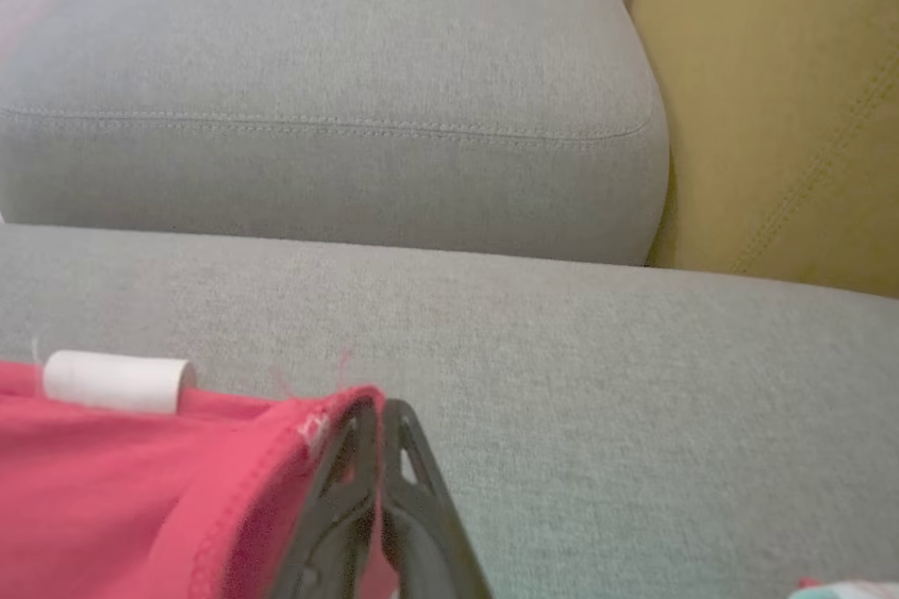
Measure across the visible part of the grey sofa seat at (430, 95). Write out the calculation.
True span: about 50.6 cm
Edges: (5, 66), (662, 111)
Span in pixels = sqrt((662 - 5)^2 + (111 - 66)^2) = 659 px
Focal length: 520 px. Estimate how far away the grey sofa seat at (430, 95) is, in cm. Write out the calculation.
Depth = focal length * true span / span in pixels = 520 * 50.6 / 659 = 39.9 cm
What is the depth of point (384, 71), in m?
0.372
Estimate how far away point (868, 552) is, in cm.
16.0
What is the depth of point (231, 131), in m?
0.372
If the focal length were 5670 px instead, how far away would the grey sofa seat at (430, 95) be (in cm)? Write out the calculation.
Depth = focal length * true span / span in pixels = 5670 * 50.6 / 659 = 435.4 cm
